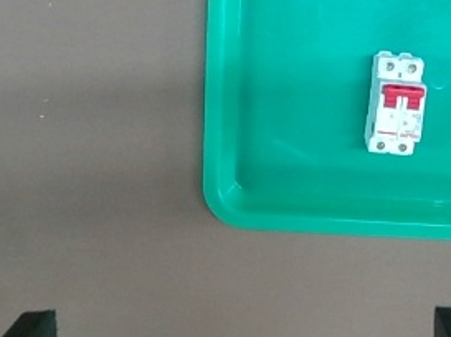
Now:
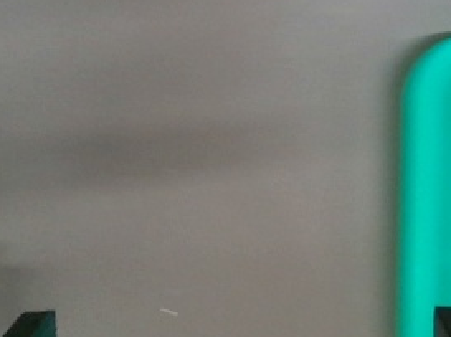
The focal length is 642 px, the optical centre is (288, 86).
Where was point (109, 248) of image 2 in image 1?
[2, 62]
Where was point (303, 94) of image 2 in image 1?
out of view
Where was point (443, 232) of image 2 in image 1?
[244, 70]
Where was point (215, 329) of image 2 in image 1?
[74, 134]
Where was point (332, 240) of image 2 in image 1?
[163, 69]
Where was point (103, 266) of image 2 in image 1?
out of view
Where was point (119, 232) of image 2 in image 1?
[10, 49]
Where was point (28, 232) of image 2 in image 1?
out of view
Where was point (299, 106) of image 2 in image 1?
out of view
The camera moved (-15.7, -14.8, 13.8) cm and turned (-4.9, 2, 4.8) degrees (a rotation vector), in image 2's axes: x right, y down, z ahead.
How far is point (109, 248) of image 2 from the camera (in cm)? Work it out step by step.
Match in image 1: (2, 62)
Lens distortion: small
Corrected for the turn = (2, 62) rotated by (4.9, -2, -4.8) degrees = (-30, 32)
Parallax in y = 32 - 248 = -216 px
Pixels from centre = 32 - 86 = -54 px
Depth = (focal length * move down - pixels from centre * move ahead) / parallax = (642 * (-14.8) - (-54) * 13.8) / (-216) = (-9501.6 - (-745.2)) / (-216) = -8756.4 / (-216) = 40.5 cm
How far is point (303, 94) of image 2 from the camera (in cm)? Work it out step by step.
Match in image 1: out of view, so can't triangulate
Depth: about 38.0 cm
